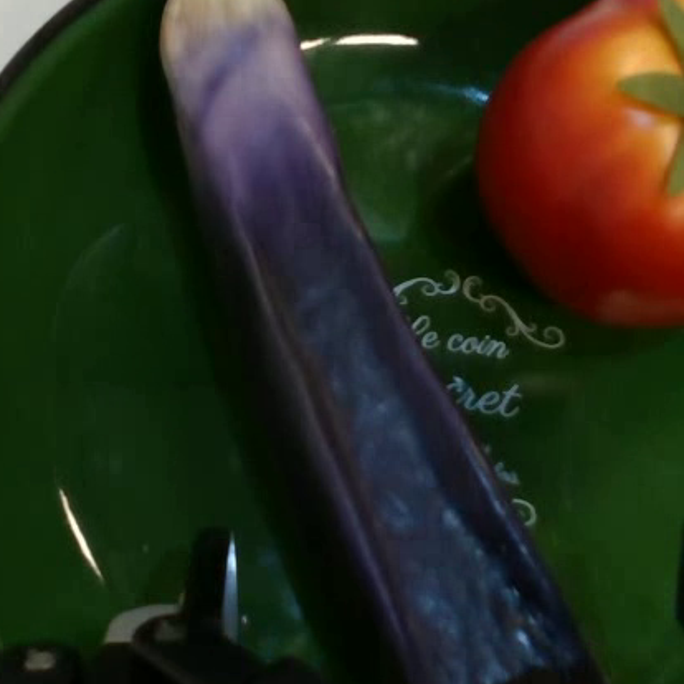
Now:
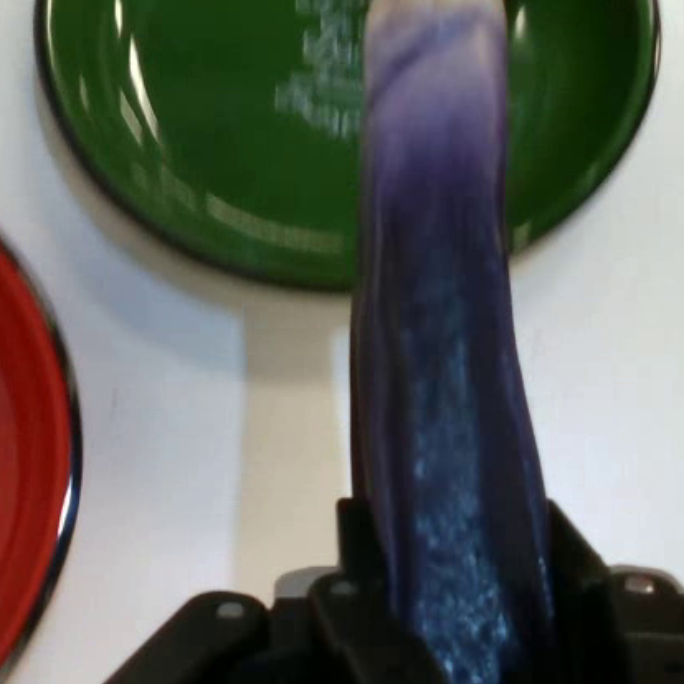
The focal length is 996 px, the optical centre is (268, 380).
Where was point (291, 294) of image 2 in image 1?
out of view
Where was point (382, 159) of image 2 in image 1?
moved
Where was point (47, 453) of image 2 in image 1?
out of view
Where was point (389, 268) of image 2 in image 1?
moved
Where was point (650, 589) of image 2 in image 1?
on the gripper
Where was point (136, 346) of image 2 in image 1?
out of view
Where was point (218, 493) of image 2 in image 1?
out of view
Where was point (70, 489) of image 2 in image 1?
out of view
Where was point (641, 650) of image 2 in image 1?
on the gripper
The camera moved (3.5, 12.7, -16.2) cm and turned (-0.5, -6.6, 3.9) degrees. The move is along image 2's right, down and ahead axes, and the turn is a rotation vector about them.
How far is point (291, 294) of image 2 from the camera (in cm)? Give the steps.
In image 1: out of view, so can't triangulate
Depth ≈ 36.9 cm
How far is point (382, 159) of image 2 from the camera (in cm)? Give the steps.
In image 1: it moved, so can't triangulate
Depth ≈ 17.3 cm
